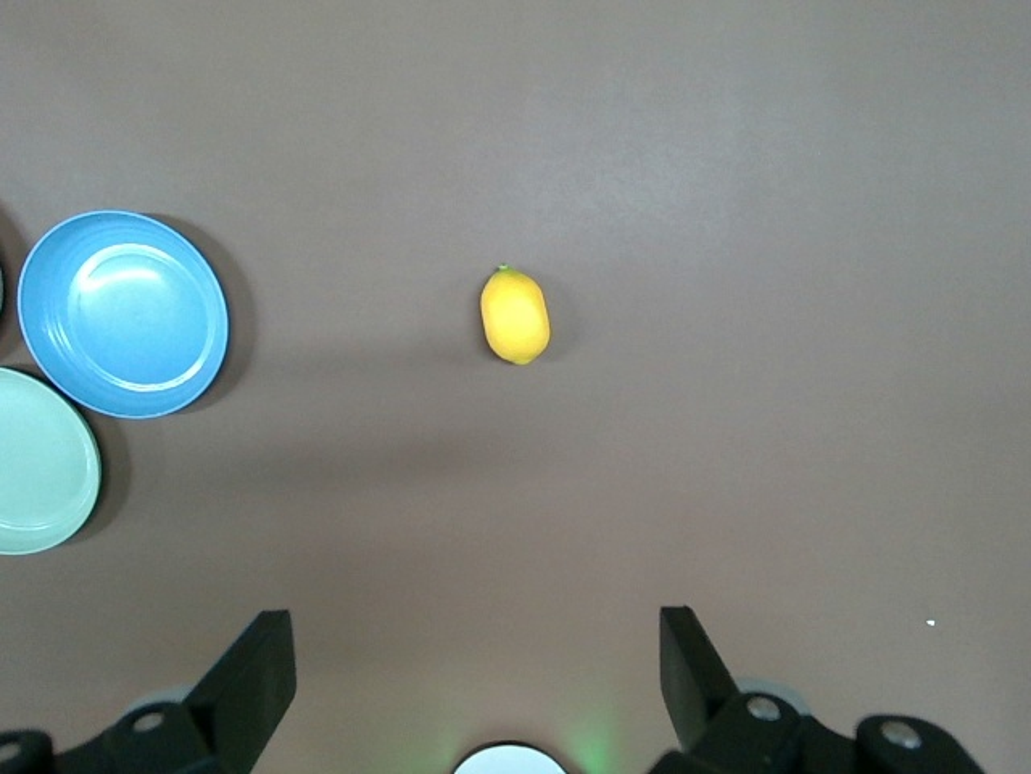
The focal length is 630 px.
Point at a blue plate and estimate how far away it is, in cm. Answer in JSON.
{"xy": [123, 315], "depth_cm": 61.1}
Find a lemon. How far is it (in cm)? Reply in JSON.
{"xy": [513, 310], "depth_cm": 55.7}
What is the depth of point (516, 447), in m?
0.65
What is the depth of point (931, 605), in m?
0.68
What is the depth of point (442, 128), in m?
0.58
